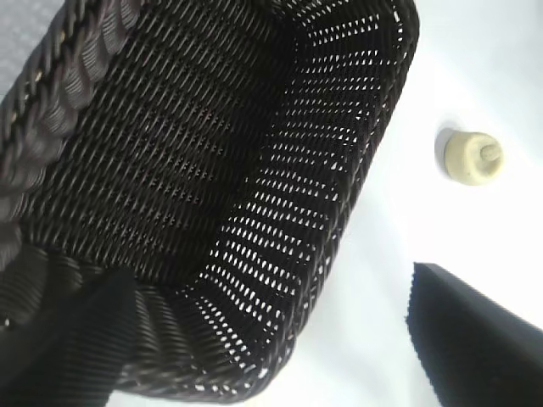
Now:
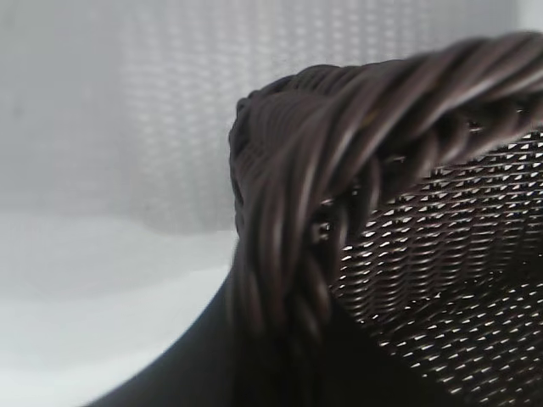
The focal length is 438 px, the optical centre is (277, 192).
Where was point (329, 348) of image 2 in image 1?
on the gripper
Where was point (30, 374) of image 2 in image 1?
out of view
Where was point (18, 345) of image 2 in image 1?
out of view
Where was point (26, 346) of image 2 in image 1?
out of view
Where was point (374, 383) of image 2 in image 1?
on the gripper
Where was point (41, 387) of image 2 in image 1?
out of view
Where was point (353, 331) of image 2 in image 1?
on the gripper
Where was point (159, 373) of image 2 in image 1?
on the gripper
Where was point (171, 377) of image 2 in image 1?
on the gripper
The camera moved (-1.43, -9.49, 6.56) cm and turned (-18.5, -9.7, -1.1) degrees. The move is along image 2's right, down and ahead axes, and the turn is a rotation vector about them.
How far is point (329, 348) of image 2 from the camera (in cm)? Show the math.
Same point in image 1: it moves with the camera, so can't triangulate
Depth by eye ≈ 7.8 cm
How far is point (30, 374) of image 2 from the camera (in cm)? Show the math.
Same point in image 1: out of view, so can't triangulate
Depth by eye ≈ 24.6 cm
